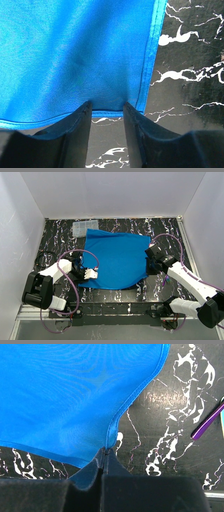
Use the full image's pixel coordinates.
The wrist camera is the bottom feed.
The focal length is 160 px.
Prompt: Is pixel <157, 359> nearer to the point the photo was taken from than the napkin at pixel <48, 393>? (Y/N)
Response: Y

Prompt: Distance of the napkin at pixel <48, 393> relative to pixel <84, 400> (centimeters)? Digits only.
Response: 5.2

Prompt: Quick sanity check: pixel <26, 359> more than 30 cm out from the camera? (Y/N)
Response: N

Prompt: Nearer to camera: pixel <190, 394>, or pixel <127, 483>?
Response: pixel <127, 483>

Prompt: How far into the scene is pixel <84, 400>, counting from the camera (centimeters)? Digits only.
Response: 23.1

